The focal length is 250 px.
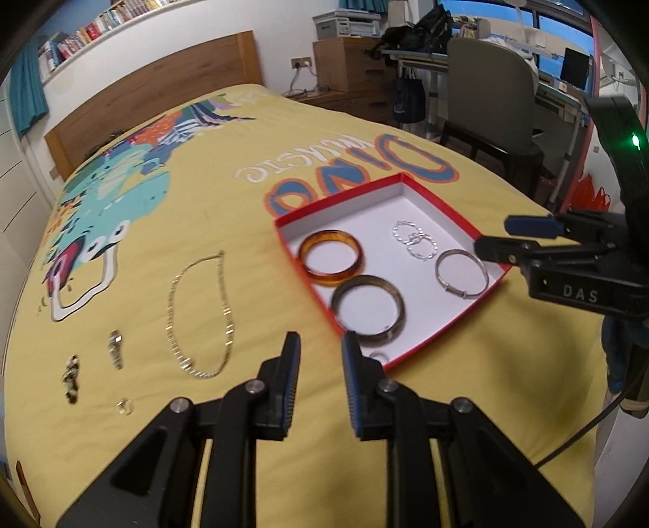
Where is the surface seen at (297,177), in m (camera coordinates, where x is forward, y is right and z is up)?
(0.406, -0.040, 0.165)

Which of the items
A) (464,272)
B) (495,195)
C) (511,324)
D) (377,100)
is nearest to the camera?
(511,324)

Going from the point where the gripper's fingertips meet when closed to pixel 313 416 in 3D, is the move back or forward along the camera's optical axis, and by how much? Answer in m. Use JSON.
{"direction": "forward", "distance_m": 0.054}

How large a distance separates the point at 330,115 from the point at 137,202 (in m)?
0.64

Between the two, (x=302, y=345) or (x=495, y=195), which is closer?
(x=302, y=345)

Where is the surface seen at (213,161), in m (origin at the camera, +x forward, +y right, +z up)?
(0.536, -0.269, 0.279)

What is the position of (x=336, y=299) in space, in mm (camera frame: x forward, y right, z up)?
(252, 15, -26)

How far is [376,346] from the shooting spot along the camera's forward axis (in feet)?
0.72

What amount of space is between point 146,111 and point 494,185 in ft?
5.86

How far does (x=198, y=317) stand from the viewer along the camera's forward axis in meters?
0.25

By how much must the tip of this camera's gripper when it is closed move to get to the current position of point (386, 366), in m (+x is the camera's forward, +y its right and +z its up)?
(0.051, 0.052, -0.038)

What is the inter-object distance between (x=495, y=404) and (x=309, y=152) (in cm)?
51.7

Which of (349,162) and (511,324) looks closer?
(511,324)

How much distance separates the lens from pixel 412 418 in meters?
0.06

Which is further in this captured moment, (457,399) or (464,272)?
(464,272)

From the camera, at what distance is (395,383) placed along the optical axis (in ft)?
0.26

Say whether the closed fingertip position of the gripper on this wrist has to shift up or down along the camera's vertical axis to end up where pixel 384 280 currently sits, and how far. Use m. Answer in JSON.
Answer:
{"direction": "up", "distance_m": 0.028}

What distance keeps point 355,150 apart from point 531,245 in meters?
0.42

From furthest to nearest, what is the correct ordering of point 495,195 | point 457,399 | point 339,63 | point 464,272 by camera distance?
point 339,63 → point 495,195 → point 464,272 → point 457,399

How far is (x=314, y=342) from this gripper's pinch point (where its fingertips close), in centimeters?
10.0

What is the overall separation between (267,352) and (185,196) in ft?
1.26

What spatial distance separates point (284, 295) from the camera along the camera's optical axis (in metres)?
0.26

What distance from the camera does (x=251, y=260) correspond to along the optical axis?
292 mm

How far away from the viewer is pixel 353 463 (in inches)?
6.05

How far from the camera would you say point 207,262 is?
0.976 ft

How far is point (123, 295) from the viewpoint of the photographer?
28.6cm

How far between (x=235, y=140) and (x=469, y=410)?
776mm
